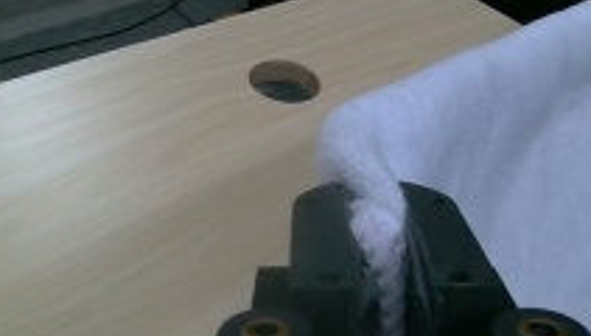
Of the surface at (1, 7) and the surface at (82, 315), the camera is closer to the surface at (82, 315).
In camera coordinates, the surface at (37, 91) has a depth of 37.2 centimetres.
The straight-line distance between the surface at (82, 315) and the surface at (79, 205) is 6.6 centimetres.
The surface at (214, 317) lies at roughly 27.5 centimetres from the camera.
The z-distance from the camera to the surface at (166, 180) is 33.5 centimetres.
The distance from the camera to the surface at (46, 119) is 35.6 centimetres.
